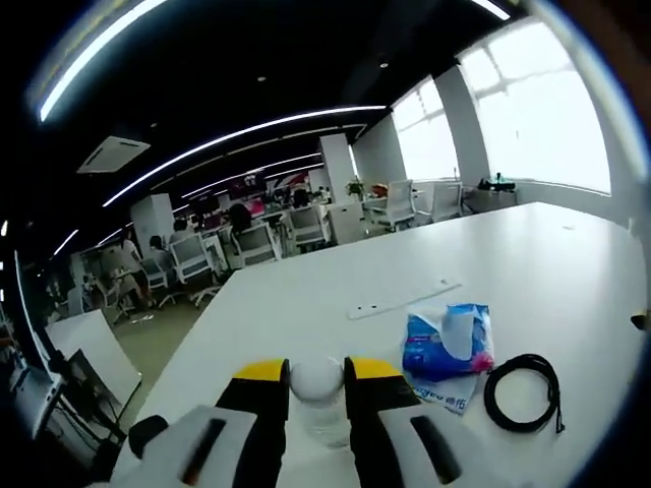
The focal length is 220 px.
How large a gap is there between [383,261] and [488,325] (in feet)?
1.611

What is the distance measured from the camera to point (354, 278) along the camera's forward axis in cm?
64.6

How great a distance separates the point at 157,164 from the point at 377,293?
5.168 metres

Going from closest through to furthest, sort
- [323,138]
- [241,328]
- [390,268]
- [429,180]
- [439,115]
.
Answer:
[241,328] < [390,268] < [439,115] < [429,180] < [323,138]

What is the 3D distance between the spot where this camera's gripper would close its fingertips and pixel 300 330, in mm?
346

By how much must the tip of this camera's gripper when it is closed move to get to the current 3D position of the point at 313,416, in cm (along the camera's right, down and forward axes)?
(-0.9, 16.9, 11.5)

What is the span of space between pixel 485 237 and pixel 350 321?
67.3 cm

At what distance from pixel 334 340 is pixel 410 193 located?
272.6cm

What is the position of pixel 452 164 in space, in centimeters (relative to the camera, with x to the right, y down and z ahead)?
(216.7, -155.8, 285.3)

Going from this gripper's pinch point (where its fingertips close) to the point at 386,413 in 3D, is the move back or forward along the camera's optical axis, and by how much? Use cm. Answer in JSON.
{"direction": "back", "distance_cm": 6.9}

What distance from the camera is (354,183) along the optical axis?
3.569m

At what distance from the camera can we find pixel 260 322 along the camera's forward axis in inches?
20.29

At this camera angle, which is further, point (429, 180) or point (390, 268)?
point (429, 180)

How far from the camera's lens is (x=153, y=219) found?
419.1 cm

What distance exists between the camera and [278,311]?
21.90 inches

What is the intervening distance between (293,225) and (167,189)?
4.709 m

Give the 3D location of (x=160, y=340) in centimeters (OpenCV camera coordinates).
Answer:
(-205.3, 104.4, 201.6)

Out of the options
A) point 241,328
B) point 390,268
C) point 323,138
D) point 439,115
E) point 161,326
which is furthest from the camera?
point 323,138

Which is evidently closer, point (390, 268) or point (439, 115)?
point (390, 268)

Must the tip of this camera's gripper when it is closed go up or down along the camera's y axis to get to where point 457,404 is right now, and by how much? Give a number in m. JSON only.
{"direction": "down", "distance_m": 0.125}

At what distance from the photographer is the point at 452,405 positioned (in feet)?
0.576

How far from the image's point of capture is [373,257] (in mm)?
776

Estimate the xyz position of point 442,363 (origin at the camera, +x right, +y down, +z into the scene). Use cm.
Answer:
(15.9, 13.9, 22.6)

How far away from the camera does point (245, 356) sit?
0.396 metres

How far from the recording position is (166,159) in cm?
337.9

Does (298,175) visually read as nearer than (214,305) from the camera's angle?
No

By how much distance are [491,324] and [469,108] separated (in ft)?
10.557
